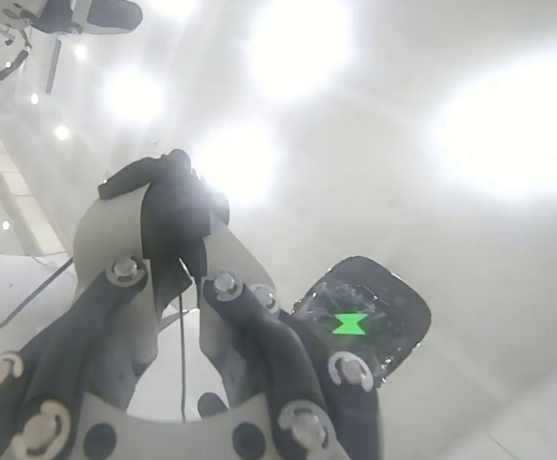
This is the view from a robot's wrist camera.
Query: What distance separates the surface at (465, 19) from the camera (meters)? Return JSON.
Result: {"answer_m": 3.71}
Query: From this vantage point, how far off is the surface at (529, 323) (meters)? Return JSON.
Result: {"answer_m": 4.29}
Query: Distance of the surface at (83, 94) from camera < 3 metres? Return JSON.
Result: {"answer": false}
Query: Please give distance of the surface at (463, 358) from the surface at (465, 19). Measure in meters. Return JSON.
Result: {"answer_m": 3.47}
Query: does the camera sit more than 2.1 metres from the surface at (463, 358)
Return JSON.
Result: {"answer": true}
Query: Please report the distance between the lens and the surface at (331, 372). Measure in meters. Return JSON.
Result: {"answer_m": 0.08}
